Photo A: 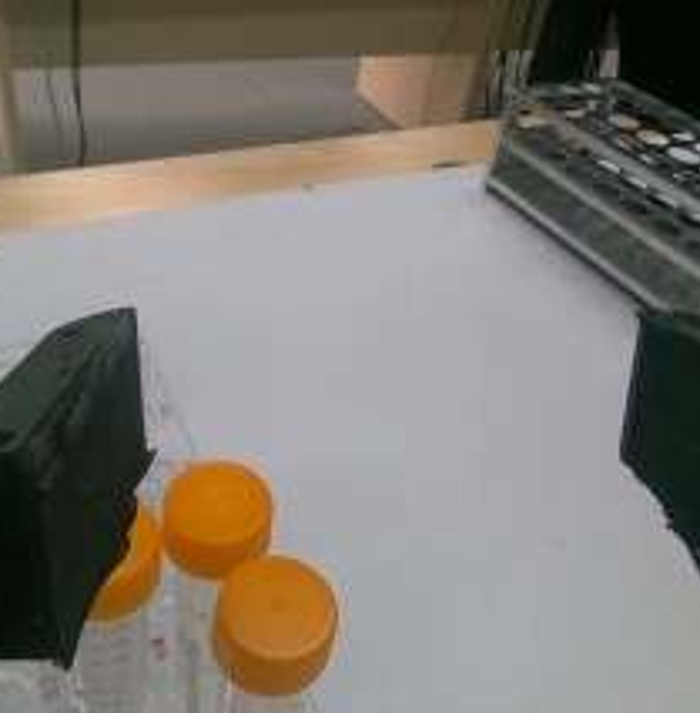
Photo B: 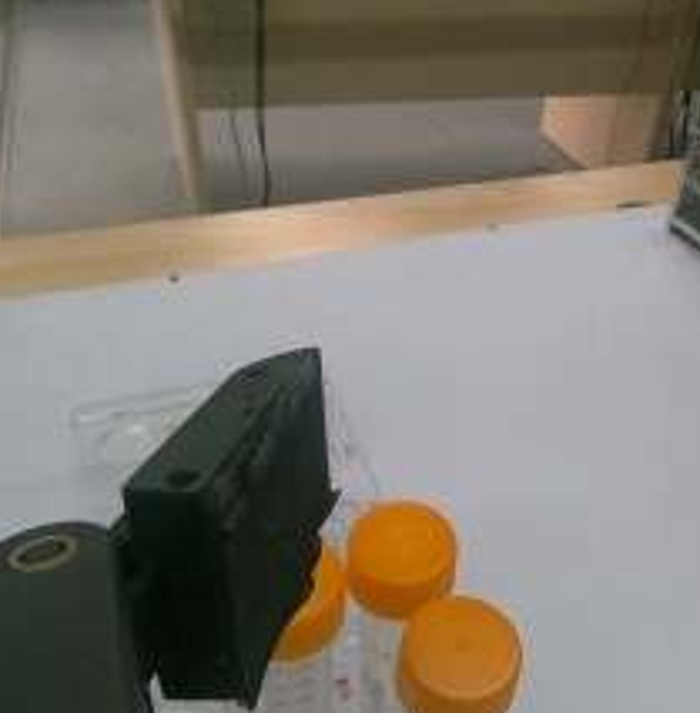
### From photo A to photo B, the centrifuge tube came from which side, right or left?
Left

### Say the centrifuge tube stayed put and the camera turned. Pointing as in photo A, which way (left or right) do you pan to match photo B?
Left

